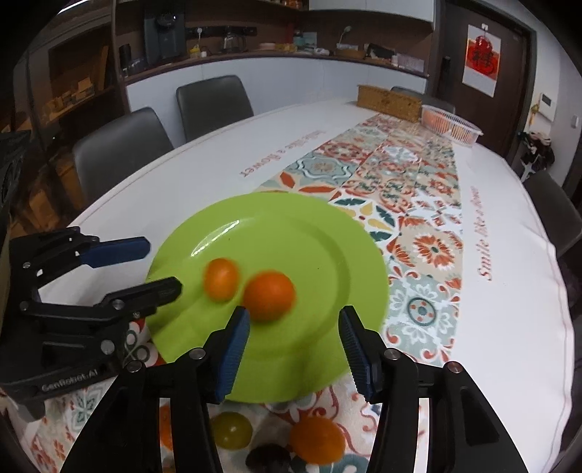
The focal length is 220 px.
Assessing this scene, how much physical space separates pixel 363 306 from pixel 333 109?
0.76 m

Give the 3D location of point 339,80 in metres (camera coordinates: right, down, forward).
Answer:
(0.365, -1.393, 1.428)

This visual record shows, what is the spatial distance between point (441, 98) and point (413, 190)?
6.581 ft

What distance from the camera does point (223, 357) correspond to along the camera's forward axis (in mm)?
76

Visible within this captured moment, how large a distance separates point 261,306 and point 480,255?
0.28 metres

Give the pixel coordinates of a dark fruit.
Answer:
(267, 459)

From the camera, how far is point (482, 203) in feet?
1.02

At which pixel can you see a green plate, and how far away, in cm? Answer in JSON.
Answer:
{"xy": [326, 236], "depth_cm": 22.4}

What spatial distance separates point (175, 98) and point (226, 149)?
0.67 meters

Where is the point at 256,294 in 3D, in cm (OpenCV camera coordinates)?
(-2.7, 3.2, 15.8)

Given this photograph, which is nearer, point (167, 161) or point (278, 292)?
point (278, 292)

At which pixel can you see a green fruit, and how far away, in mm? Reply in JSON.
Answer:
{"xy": [231, 430], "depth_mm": 100}

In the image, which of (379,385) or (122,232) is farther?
(122,232)

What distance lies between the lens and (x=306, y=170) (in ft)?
1.12

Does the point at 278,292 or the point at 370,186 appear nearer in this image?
the point at 278,292

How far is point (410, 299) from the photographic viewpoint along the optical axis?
0.611ft

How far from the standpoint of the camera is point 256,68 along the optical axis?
965 millimetres

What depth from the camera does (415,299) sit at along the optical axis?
0.19 metres

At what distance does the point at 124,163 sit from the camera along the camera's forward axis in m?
0.57

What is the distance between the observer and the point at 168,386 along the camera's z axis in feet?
0.20
